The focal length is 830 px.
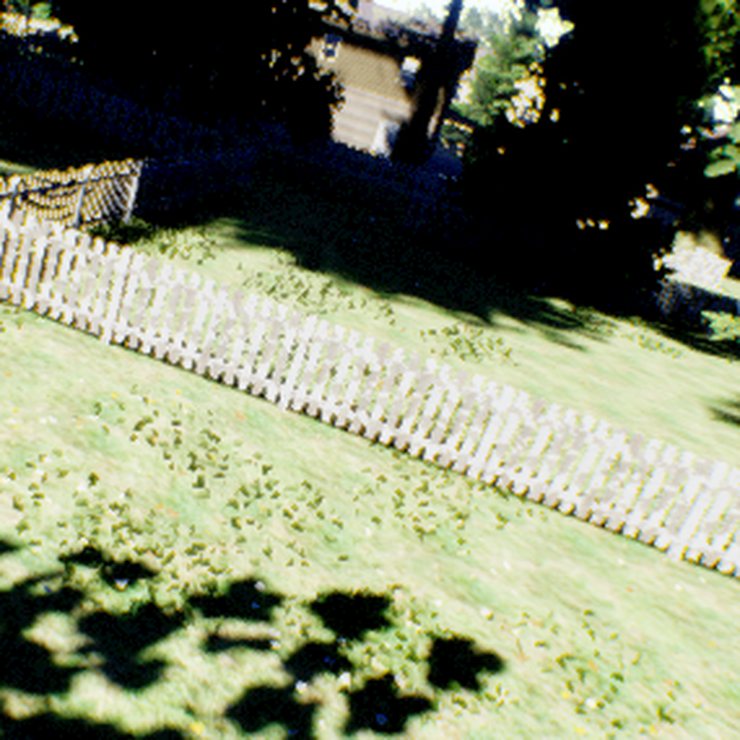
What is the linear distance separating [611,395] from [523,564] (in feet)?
27.4

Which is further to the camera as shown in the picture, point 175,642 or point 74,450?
point 74,450

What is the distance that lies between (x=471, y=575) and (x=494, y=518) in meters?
1.60

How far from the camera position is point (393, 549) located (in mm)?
8403

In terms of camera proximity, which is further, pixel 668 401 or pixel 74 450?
pixel 668 401

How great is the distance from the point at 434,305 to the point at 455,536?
34.3 feet

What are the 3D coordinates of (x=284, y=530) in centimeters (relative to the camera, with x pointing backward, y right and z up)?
(-797, -86, -154)

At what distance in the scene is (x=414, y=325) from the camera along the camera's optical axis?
16.7 metres

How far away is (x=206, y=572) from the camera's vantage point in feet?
22.4

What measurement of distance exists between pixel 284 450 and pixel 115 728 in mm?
4695

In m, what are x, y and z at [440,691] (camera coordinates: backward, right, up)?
(-6.58, 0.50, -2.47)

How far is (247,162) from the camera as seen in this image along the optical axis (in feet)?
83.9

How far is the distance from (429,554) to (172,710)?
3684 mm

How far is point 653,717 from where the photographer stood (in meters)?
7.40

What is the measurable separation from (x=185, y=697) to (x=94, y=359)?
550cm

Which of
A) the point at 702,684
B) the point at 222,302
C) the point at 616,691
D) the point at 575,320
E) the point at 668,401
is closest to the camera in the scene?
the point at 616,691

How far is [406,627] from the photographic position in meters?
7.27

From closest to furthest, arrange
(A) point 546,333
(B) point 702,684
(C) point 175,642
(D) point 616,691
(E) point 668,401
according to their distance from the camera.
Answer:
(C) point 175,642, (D) point 616,691, (B) point 702,684, (E) point 668,401, (A) point 546,333

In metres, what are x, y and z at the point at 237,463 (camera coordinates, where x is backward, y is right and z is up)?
(-8.79, -1.45, -1.00)

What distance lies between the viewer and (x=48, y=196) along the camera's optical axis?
12.9m

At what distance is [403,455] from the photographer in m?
10.6

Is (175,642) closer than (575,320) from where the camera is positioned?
Yes

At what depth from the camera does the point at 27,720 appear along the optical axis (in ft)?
16.0
